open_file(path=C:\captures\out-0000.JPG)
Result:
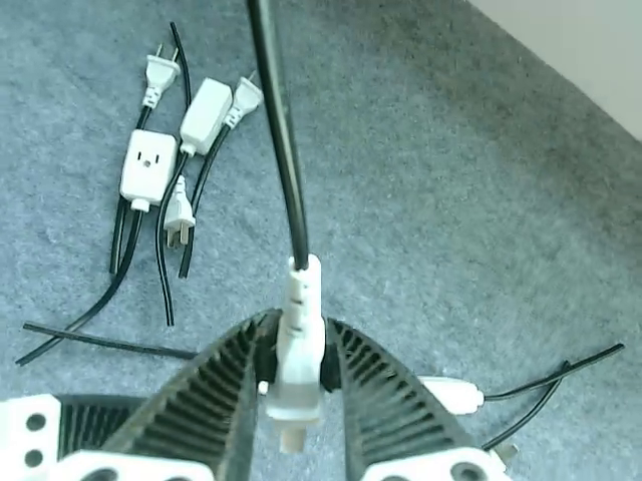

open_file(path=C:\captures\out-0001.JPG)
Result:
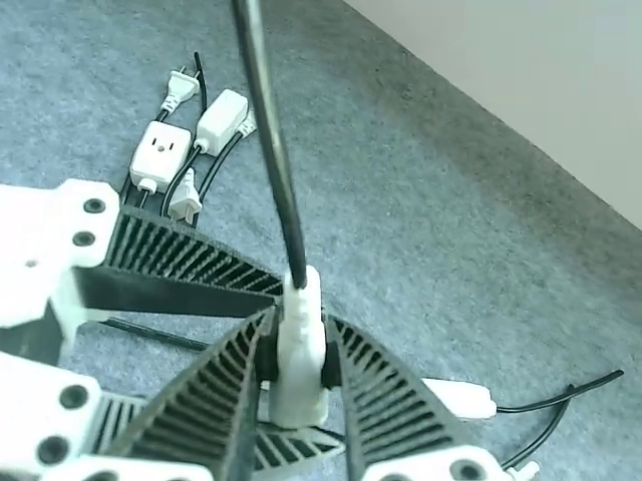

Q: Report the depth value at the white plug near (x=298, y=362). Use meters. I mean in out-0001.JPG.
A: 0.112 metres
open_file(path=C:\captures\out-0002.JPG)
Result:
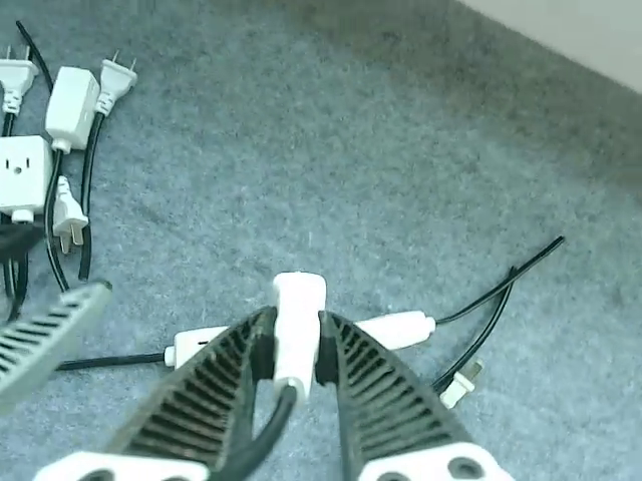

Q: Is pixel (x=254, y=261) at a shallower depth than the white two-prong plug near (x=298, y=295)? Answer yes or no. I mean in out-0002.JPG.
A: No
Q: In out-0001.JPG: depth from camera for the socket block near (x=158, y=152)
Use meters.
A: 0.316 metres
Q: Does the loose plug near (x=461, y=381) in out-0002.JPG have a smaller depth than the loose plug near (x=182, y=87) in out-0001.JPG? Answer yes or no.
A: Yes
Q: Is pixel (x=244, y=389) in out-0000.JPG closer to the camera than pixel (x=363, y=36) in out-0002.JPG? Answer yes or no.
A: Yes
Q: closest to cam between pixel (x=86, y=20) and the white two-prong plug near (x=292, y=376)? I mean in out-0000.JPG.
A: The white two-prong plug near (x=292, y=376)
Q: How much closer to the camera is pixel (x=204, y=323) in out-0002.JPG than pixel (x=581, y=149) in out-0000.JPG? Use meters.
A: 0.098 metres
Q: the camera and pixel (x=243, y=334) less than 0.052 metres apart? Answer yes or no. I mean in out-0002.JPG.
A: No
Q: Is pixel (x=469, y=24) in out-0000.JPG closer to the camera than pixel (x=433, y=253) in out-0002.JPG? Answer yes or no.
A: No
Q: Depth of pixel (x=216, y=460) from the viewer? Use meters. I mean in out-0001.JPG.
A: 0.076 metres
